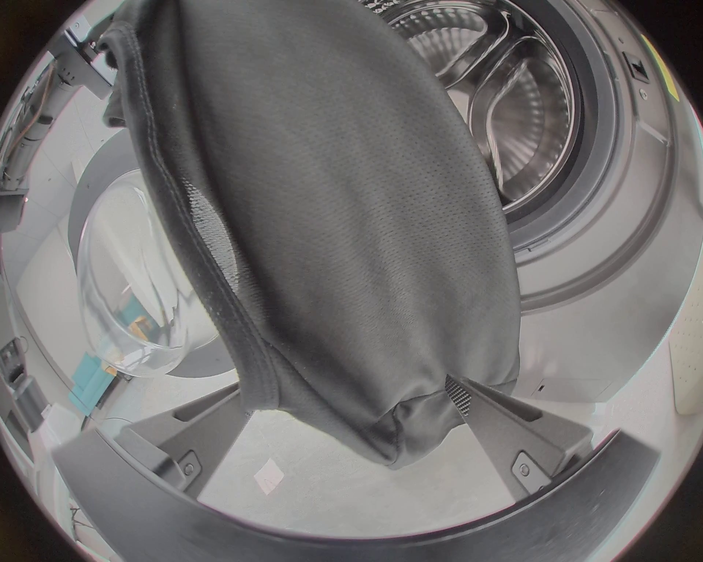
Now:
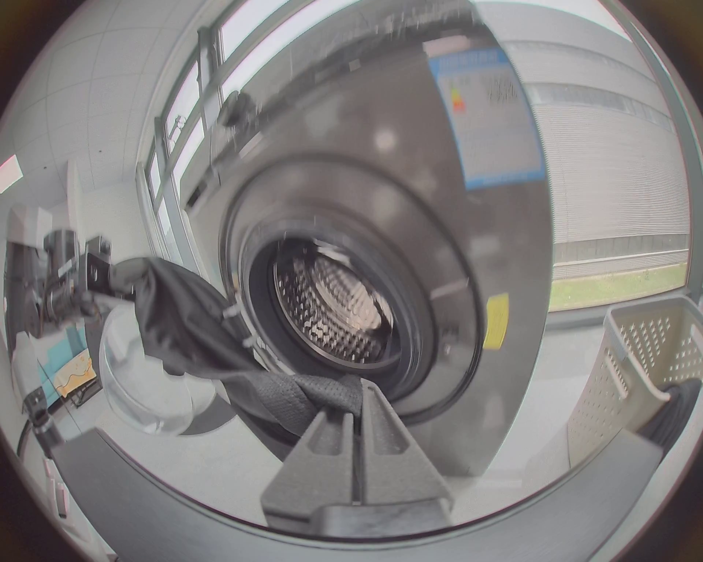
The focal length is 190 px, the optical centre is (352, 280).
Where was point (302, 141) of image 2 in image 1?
out of view
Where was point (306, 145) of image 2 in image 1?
out of view
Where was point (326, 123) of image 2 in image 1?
out of view
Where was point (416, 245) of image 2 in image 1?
out of view
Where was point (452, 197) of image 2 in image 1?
out of view
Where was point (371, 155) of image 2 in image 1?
out of view
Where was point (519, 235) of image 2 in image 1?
out of view
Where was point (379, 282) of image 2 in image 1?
moved
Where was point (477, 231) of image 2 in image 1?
out of view
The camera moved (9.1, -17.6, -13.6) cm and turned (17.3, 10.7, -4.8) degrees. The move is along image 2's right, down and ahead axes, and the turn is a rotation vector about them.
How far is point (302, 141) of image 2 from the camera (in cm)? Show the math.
Match in image 1: out of view, so can't triangulate
Depth ≈ 16.2 cm
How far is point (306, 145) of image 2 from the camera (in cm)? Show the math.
Match in image 1: out of view, so can't triangulate
Depth ≈ 16.3 cm
